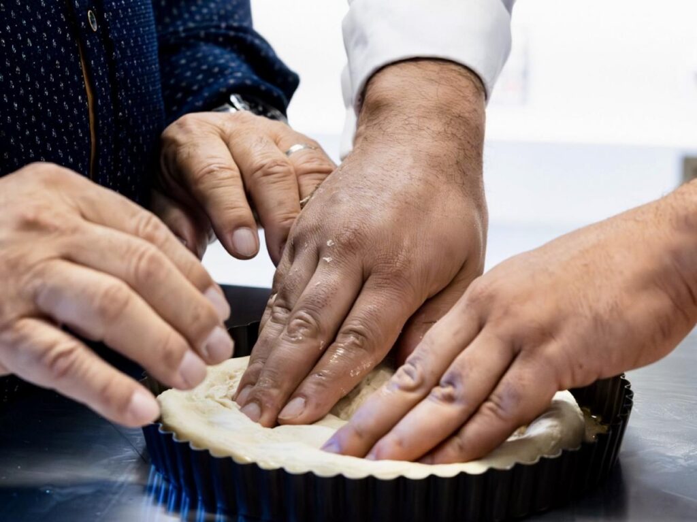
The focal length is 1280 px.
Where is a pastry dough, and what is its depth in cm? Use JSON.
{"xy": [305, 441], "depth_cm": 71.2}
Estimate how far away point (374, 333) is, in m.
0.771
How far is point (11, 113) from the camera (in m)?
0.800
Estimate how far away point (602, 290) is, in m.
0.669
